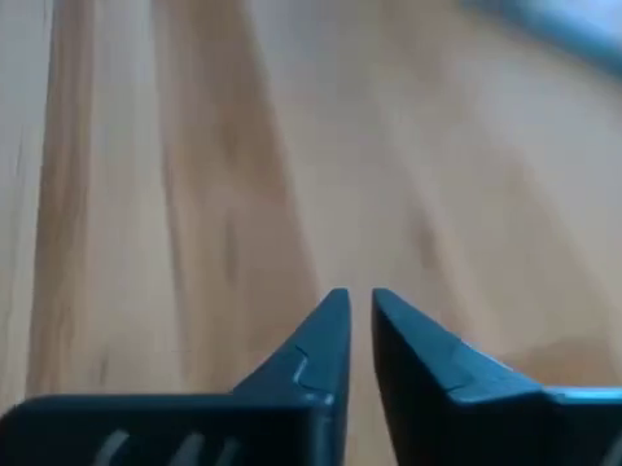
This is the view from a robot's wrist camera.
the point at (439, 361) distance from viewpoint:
7 cm.
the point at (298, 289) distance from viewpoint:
13 cm.
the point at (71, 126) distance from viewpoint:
17 cm.
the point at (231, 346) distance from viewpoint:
13 cm.
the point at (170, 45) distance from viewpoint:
19 cm.
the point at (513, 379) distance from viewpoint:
6 cm.
